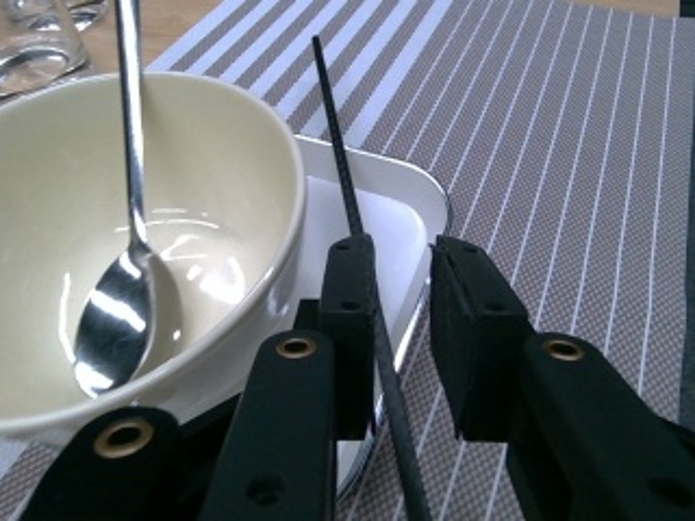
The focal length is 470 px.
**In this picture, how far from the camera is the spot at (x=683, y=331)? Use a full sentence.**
The camera sees the spot at (x=683, y=331) at a depth of 17.1 cm.

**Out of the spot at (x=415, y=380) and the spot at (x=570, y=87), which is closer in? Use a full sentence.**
Depth-wise, of the spot at (x=415, y=380) and the spot at (x=570, y=87), the nearer is the spot at (x=415, y=380).

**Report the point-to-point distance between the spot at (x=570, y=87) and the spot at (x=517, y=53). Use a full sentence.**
The distance separating the spot at (x=570, y=87) and the spot at (x=517, y=53) is roughly 4.2 cm.

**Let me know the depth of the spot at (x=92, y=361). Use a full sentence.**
In camera coordinates, the spot at (x=92, y=361) has a depth of 14.8 cm.

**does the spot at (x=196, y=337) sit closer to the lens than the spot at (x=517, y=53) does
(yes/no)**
Yes

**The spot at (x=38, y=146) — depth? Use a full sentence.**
The spot at (x=38, y=146) sits 16.3 cm from the camera.

